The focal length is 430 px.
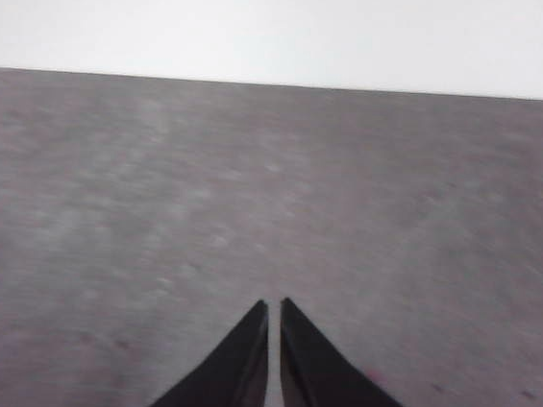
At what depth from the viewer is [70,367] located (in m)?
0.261

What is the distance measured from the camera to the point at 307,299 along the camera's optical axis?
1.026 ft

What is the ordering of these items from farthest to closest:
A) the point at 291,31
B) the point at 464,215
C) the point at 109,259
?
the point at 291,31
the point at 464,215
the point at 109,259

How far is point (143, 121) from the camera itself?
57.7 cm

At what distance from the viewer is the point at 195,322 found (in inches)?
11.54

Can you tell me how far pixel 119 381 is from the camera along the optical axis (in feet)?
0.832

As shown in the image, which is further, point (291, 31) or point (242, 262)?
point (291, 31)

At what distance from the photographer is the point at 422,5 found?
614mm

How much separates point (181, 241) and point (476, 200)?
0.290 meters

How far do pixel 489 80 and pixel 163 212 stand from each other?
534 millimetres

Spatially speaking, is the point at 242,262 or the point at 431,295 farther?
the point at 242,262

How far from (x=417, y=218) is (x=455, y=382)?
0.174 metres

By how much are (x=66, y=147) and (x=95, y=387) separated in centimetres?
33.9

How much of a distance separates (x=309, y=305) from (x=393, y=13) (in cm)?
49.0

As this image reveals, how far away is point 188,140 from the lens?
532 millimetres

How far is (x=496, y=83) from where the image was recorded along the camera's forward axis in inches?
25.94

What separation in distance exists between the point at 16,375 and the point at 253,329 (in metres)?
0.223

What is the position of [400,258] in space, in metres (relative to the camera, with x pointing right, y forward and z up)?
(0.106, 0.355, -0.045)

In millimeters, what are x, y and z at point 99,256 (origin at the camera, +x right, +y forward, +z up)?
(-137, 346, -43)

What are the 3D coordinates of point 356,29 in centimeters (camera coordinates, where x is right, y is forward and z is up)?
(12.4, 64.3, 25.6)

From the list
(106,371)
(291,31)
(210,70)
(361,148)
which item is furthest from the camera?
(210,70)

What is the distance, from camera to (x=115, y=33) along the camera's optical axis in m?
0.695

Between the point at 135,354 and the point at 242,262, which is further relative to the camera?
the point at 242,262
